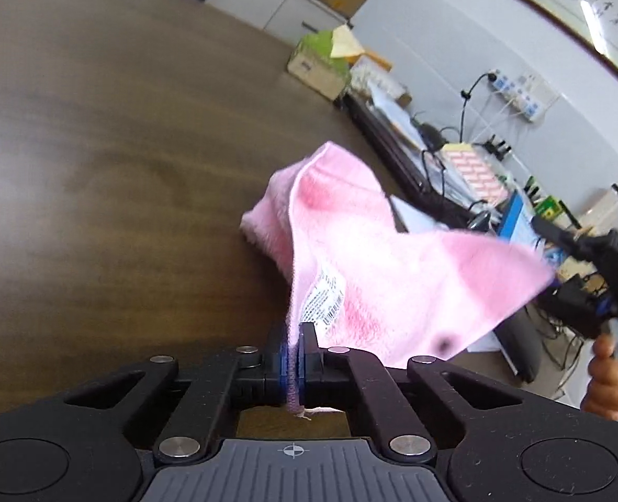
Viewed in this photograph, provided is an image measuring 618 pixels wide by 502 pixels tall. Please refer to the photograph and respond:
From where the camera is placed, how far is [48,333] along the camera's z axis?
0.12 metres

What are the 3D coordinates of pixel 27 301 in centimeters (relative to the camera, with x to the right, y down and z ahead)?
(-11.1, 2.1, 12.4)

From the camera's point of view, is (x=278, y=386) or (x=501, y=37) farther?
(x=501, y=37)

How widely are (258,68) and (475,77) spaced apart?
1125 millimetres

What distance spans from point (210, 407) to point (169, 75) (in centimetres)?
32.4

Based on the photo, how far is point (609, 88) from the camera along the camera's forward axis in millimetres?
928

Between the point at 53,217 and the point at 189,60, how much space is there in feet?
0.90

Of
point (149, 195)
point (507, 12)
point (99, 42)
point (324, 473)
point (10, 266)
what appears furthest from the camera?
point (507, 12)

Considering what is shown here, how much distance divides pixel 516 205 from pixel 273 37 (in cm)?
58.1

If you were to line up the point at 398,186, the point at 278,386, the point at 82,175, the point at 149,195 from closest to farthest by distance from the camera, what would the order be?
the point at 278,386 → the point at 82,175 → the point at 149,195 → the point at 398,186

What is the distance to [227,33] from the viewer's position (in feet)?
1.67

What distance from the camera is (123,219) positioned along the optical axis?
184mm

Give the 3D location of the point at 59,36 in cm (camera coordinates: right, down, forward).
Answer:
(-20.5, -17.7, 23.9)

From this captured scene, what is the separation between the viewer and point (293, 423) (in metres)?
0.17

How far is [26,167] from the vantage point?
0.16 m

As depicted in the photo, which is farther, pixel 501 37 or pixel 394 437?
pixel 501 37

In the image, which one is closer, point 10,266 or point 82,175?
point 10,266

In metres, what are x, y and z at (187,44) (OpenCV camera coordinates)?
(-0.137, -0.234, 0.384)

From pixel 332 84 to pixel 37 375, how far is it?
1.876 feet

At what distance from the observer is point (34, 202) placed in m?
0.15

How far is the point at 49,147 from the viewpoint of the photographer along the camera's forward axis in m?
0.17

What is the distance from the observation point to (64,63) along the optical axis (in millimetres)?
225

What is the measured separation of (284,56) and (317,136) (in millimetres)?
273
